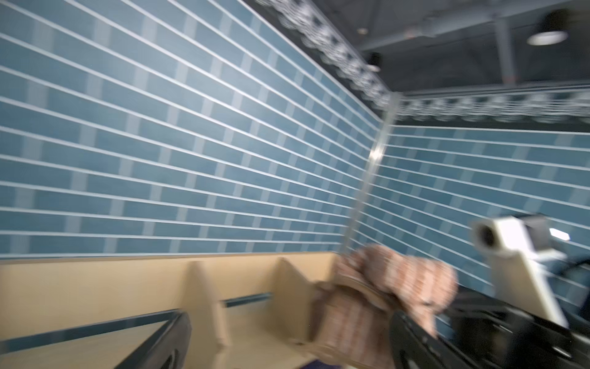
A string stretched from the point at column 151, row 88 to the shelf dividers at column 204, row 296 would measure 389 millimetres.
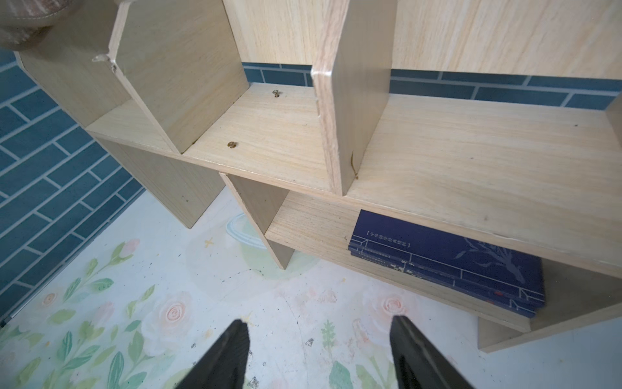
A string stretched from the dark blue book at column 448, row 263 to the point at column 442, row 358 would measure 200 millimetres.
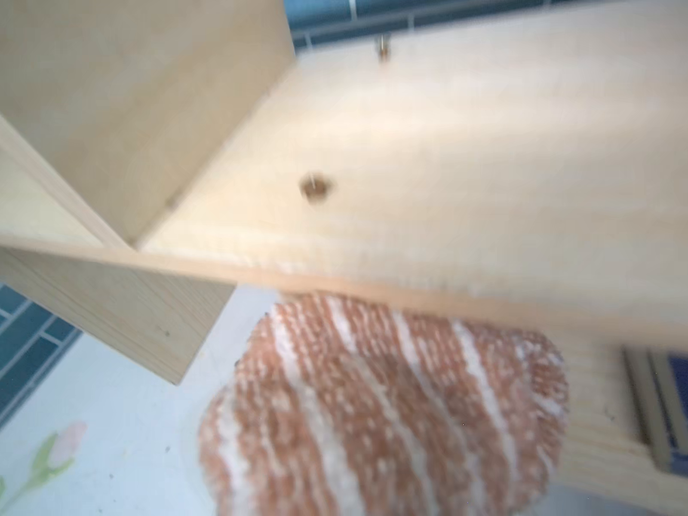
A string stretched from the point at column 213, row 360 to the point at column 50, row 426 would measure 215 millimetres.
